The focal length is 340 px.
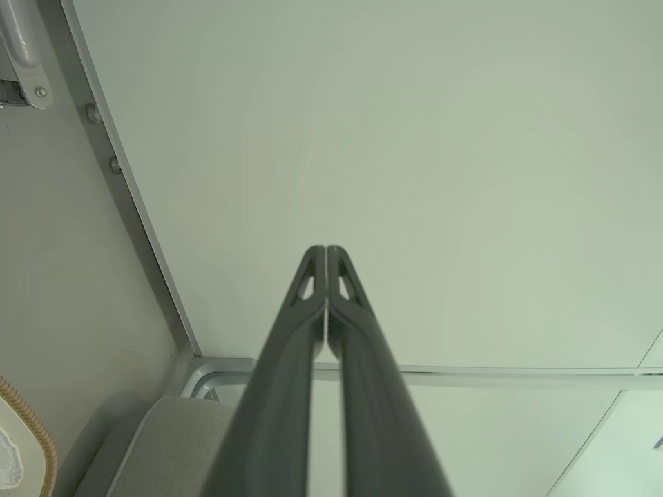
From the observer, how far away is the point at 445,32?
17.93 inches

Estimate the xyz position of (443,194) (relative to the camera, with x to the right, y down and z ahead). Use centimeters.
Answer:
(19.4, -9.3, 58.6)

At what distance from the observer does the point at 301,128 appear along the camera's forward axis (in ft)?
1.805

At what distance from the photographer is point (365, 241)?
65.7 cm

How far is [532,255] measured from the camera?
2.054 ft

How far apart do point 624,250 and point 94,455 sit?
1.029 meters

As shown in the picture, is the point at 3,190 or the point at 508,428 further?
the point at 508,428

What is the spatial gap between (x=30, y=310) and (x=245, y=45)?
20.42 inches

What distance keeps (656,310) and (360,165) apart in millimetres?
650

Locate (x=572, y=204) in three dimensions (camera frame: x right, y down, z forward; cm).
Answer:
(39.8, -7.3, 56.4)

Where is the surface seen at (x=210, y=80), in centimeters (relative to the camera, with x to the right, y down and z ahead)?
(-19.0, -26.6, 51.5)

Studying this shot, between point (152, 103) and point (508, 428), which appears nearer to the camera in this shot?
point (152, 103)

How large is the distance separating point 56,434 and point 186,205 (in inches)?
17.31

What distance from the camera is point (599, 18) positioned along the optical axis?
424 millimetres

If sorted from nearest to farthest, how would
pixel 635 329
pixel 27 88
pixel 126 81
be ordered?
pixel 27 88 < pixel 126 81 < pixel 635 329

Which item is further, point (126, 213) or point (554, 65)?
point (126, 213)

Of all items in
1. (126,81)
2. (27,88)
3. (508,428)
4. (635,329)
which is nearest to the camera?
(27,88)

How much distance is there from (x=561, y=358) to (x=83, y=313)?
3.233 ft

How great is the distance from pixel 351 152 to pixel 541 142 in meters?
0.289

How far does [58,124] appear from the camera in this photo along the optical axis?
0.530 meters

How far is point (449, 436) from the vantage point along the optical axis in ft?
3.192

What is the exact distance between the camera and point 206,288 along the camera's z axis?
0.753 metres

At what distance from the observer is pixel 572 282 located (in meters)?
0.648
